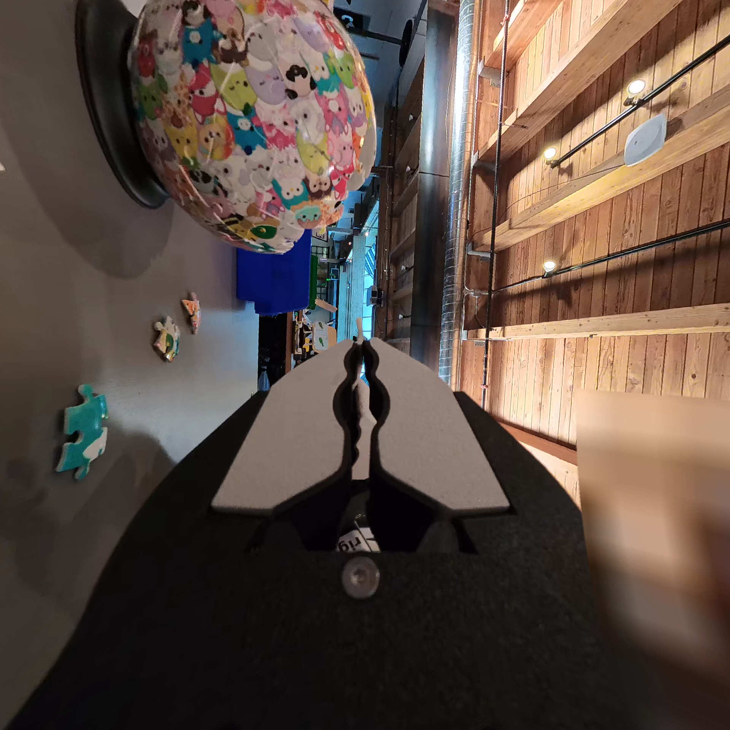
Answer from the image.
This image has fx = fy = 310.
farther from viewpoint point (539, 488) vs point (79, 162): Point (79, 162).
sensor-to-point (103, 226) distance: 0.5 ft.
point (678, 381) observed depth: 7.3 ft.
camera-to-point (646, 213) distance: 8.1 ft.
